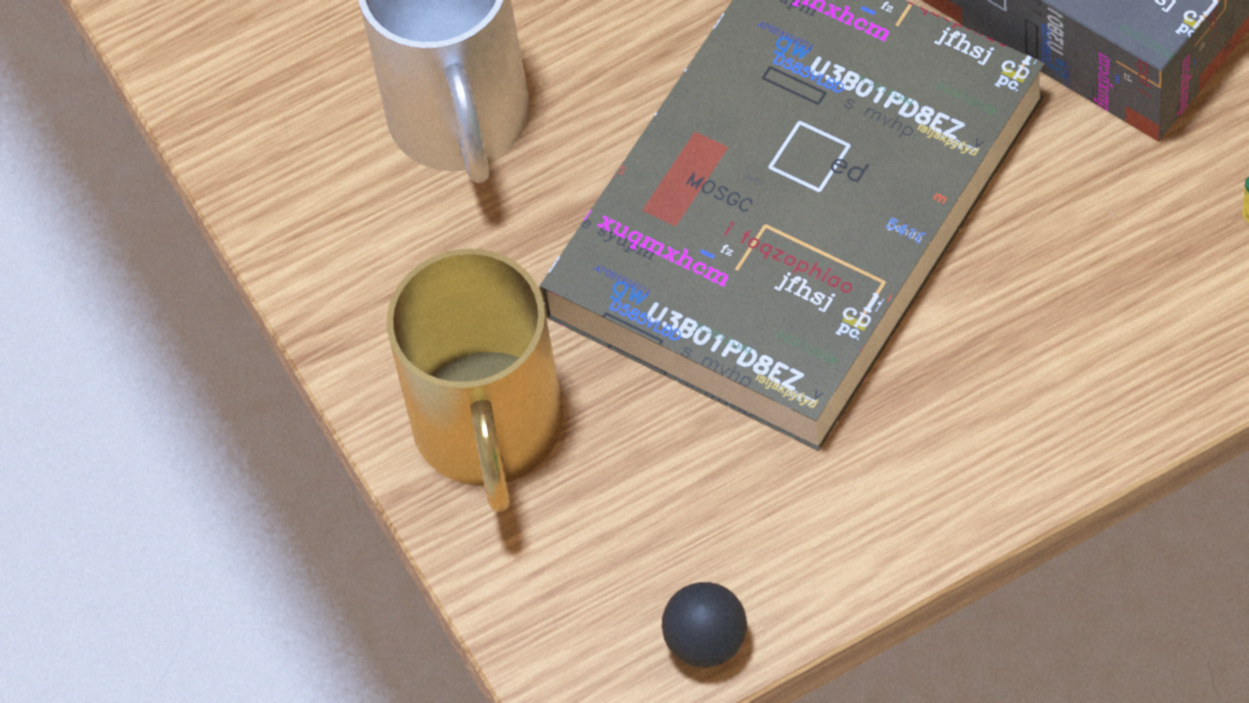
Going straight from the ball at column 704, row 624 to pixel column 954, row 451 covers 0.16 metres.
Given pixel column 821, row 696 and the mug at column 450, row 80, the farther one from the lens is pixel column 821, row 696.
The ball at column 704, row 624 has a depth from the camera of 2.18 metres.
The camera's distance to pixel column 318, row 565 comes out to 2.98 metres.
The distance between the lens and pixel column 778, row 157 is 2.31 metres.
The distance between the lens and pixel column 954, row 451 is 2.26 metres.
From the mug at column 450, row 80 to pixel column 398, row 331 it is 0.13 metres.
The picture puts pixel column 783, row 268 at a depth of 2.28 metres.
